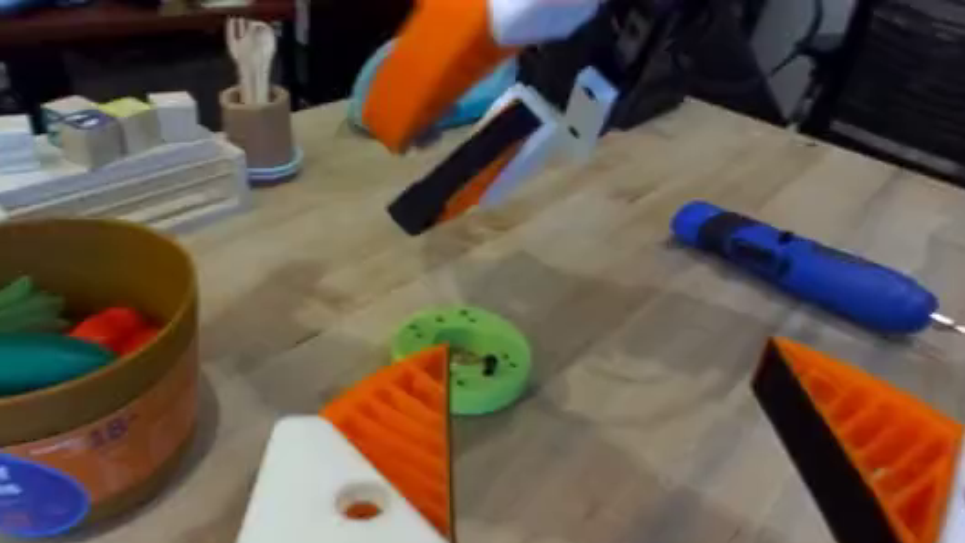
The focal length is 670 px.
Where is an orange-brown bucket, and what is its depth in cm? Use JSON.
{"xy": [41, 459], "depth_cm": 26.4}
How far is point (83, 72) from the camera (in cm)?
302.4
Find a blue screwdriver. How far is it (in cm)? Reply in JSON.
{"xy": [828, 276], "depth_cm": 50.7}
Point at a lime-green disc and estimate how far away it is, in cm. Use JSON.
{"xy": [483, 339], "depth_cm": 42.7}
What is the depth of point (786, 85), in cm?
211.2
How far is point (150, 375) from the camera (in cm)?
28.0
